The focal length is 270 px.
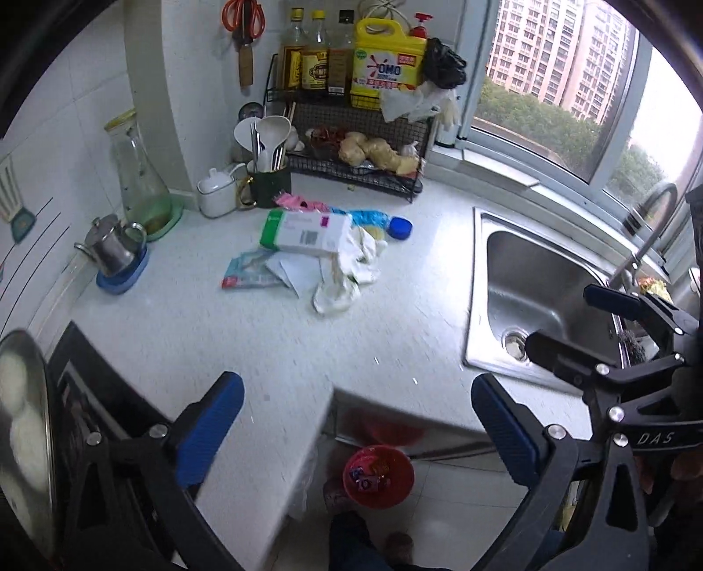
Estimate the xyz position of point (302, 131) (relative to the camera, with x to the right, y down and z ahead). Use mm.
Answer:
(-131, -406, 568)

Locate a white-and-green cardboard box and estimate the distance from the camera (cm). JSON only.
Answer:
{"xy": [306, 232], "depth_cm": 36.3}

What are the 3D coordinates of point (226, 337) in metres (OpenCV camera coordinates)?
(-0.173, 0.057, 0.328)

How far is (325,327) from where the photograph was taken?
1.153ft

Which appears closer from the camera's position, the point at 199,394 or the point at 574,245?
the point at 199,394

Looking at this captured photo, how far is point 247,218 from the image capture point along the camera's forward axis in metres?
0.475

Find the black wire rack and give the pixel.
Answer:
(353, 178)

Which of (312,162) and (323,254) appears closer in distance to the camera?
(323,254)

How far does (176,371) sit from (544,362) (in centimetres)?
38.3

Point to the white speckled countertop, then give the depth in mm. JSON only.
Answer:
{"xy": [246, 334], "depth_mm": 334}

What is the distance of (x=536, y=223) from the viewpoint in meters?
0.570

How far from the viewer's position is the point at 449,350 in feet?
1.126

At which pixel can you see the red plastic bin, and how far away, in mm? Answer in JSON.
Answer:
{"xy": [379, 477], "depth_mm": 805}

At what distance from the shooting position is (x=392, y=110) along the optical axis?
39.9 cm

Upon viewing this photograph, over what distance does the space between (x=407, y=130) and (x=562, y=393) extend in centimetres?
60.4

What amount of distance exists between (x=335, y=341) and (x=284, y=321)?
0.074 m

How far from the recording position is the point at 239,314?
0.350m

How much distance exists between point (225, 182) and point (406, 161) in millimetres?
360

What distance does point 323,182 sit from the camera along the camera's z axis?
0.564 meters

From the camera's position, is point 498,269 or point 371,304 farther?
point 498,269

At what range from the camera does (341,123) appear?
1.732 feet
